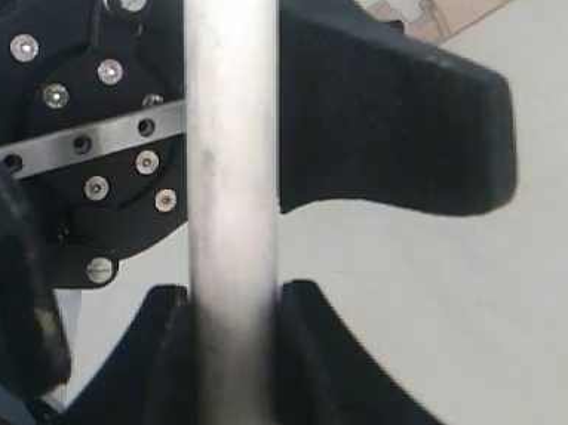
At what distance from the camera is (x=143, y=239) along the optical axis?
0.18 metres

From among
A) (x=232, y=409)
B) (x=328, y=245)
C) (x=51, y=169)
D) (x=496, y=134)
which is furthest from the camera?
(x=328, y=245)

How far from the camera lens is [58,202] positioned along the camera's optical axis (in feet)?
0.57

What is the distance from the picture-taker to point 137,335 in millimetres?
99

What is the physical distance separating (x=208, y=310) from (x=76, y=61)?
0.264 ft

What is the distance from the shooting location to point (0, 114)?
156 mm

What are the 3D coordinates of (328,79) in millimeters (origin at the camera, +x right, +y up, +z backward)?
(10, 29, -156)

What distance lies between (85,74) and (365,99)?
0.207 ft

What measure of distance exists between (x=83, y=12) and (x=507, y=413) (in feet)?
1.09

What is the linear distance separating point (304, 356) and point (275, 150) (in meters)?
0.03

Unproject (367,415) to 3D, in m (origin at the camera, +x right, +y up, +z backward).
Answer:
(0.009, -0.021, -0.082)

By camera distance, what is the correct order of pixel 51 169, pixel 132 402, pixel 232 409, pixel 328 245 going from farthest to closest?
pixel 328 245, pixel 51 169, pixel 232 409, pixel 132 402

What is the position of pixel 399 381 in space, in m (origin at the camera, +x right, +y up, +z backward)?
(0.068, -0.100, -0.460)

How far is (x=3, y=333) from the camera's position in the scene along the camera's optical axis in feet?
0.32

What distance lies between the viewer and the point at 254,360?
107mm

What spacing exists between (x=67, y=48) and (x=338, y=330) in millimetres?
96

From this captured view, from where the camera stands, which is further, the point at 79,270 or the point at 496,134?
the point at 79,270

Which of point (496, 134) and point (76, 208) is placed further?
point (76, 208)

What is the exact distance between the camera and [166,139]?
0.18 m

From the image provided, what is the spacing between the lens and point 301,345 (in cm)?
9.7

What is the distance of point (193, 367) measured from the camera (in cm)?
10.9

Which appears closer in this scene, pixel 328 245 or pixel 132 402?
pixel 132 402
